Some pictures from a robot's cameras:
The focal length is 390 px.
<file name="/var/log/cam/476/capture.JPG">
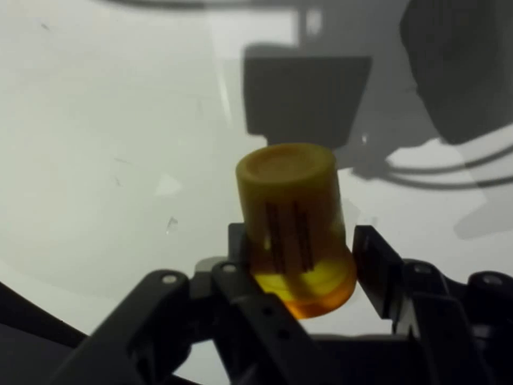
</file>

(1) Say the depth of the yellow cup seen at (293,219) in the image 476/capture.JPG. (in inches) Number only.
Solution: 6
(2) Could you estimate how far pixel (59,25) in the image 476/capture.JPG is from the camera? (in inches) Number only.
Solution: 7
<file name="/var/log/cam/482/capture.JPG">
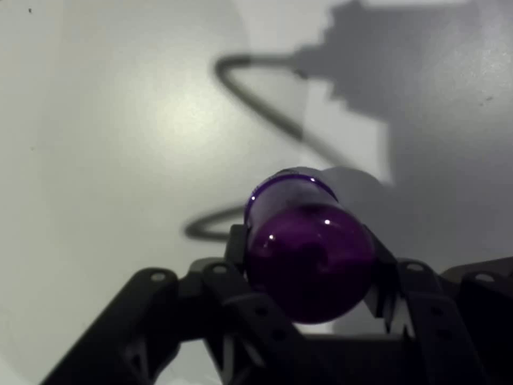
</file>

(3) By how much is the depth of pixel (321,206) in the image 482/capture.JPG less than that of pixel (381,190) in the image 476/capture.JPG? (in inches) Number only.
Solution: 5
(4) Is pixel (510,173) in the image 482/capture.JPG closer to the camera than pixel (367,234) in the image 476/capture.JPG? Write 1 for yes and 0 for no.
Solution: 0
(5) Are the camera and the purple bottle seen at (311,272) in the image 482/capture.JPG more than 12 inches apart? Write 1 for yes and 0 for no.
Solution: 0
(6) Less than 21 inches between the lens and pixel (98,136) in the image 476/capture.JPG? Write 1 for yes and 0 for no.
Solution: 1
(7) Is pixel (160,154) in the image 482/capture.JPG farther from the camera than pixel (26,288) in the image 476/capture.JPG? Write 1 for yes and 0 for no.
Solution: 0
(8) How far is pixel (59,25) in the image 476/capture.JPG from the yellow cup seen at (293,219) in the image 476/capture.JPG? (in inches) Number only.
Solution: 6
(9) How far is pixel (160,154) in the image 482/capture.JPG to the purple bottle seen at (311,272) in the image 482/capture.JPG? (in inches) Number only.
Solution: 4
